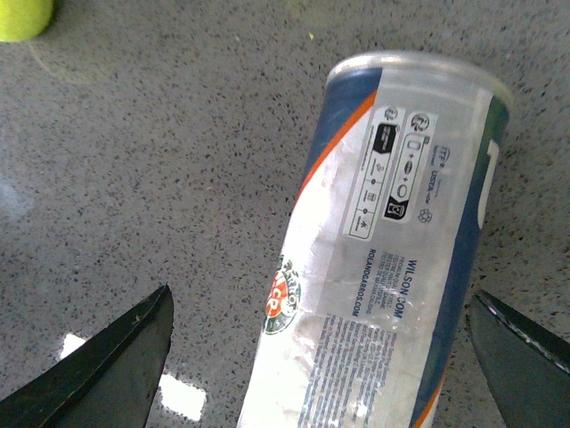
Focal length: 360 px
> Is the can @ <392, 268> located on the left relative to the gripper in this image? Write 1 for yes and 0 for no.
0
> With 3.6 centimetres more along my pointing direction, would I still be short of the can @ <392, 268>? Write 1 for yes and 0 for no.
0
